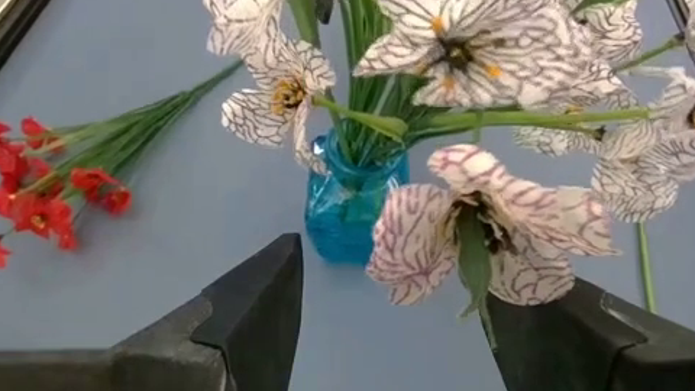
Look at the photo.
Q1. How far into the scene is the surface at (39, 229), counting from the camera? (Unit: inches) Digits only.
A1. 13.3

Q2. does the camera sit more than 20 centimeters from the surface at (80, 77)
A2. yes

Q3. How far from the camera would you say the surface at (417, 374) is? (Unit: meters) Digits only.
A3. 0.327

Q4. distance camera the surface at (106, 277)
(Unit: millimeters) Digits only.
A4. 348

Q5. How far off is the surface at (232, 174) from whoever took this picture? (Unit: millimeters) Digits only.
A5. 402

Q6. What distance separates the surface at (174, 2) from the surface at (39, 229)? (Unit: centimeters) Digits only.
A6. 29.9

